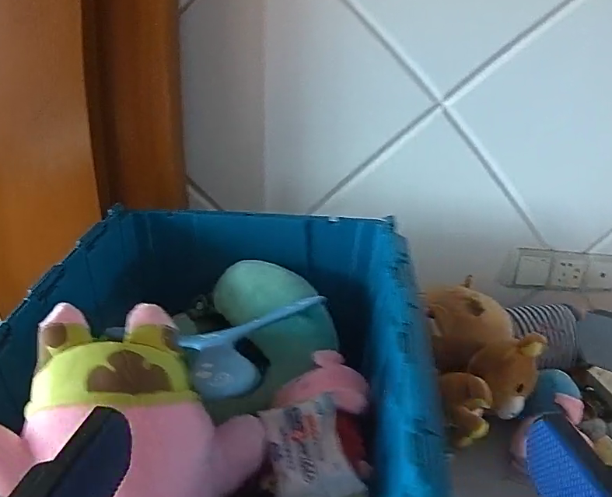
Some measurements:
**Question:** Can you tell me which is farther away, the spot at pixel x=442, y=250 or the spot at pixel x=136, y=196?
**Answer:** the spot at pixel x=442, y=250

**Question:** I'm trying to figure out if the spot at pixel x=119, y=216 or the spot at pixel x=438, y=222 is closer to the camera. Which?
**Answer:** the spot at pixel x=119, y=216

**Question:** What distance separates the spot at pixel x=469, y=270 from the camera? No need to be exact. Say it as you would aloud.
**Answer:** eighty-nine centimetres

